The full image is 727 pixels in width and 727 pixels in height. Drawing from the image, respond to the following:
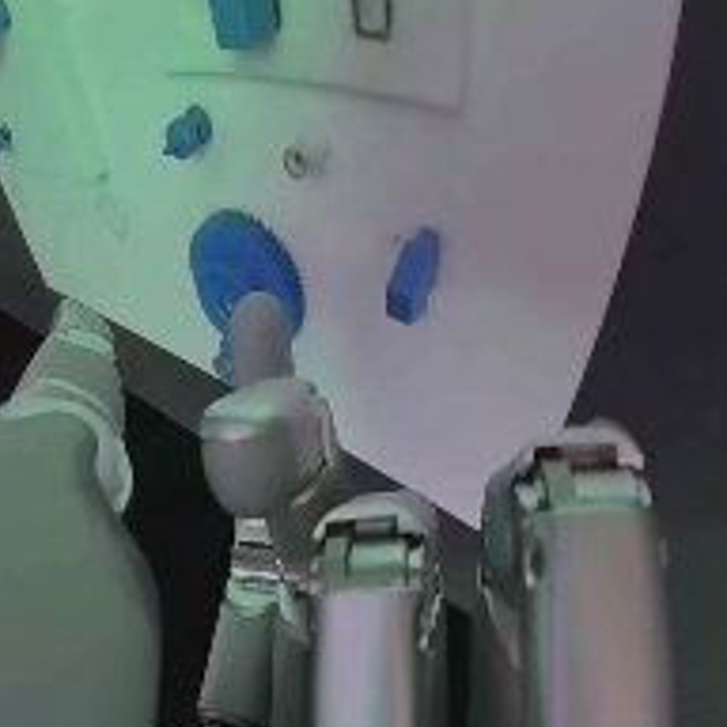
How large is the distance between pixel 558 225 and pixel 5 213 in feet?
1.269

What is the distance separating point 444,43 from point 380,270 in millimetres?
80

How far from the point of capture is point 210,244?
22.2 cm

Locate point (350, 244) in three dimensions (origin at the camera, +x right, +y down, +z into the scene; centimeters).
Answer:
(-0.4, -3.7, 20.2)

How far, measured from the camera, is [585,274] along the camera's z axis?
0.160 m

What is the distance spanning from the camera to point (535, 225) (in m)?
0.160

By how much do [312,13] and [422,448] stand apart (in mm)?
159

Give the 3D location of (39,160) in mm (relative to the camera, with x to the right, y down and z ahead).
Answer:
(-173, -98, 245)

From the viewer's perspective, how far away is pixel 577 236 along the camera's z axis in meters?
0.155

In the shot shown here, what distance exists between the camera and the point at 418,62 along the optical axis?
0.141 meters

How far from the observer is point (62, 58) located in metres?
0.200

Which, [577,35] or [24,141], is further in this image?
[24,141]

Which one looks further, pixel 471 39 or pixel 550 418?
pixel 550 418

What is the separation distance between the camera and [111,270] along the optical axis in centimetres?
30.4

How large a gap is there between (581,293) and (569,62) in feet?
0.190

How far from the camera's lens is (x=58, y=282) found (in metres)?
0.354

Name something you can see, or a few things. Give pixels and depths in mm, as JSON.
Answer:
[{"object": "gear", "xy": [236, 255], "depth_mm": 218}]

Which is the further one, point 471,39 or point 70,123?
point 70,123
